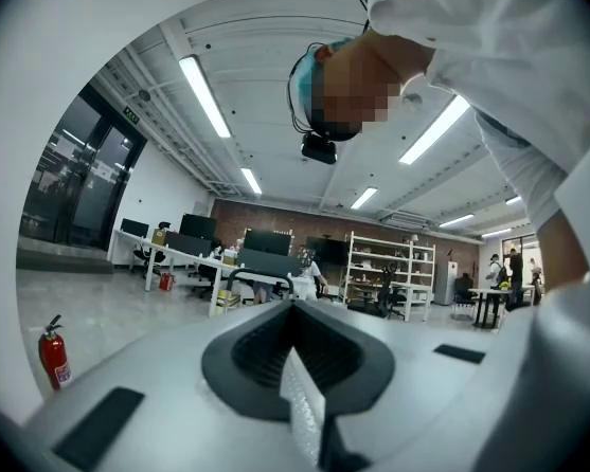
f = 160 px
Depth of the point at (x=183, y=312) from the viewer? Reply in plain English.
The camera sees the point at (x=183, y=312) at a depth of 1.69 m.
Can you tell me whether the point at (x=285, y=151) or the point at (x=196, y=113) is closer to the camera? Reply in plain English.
Of the point at (x=285, y=151) and the point at (x=196, y=113), the one in front from the camera's view is the point at (x=196, y=113).
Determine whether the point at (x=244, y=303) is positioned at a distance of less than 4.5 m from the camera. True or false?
True
